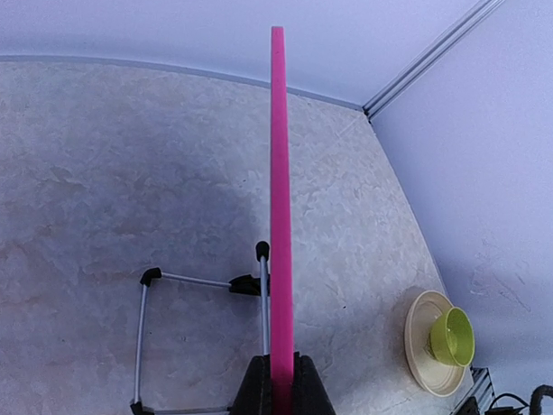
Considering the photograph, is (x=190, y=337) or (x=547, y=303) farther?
(x=547, y=303)

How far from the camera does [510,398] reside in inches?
20.09

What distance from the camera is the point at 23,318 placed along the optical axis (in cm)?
22.2

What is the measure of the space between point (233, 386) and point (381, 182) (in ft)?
1.661

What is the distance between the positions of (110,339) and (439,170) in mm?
727

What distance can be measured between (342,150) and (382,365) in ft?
1.349

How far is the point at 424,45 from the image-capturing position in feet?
2.090

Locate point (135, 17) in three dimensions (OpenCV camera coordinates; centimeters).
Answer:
(-21.6, -29.2, 39.7)

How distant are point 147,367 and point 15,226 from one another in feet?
0.652

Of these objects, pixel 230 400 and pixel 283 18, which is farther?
pixel 283 18

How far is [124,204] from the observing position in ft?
1.103

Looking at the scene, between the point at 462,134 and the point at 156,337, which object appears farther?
the point at 462,134

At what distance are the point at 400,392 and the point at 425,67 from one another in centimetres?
71.1

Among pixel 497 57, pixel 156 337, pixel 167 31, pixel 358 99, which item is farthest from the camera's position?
pixel 358 99

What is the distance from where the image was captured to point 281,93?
124 millimetres

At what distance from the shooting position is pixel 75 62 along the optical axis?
0.379 m

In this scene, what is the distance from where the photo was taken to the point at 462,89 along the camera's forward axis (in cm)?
62.0

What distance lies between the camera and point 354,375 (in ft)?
1.280

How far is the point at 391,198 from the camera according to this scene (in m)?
0.651

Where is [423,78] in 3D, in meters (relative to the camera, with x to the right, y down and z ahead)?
(0.368, -0.323, 0.697)

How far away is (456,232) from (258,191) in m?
0.495

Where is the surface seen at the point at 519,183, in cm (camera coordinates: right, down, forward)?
(50.8, -5.1, 53.2)

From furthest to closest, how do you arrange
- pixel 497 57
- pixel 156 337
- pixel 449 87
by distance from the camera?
pixel 449 87
pixel 497 57
pixel 156 337
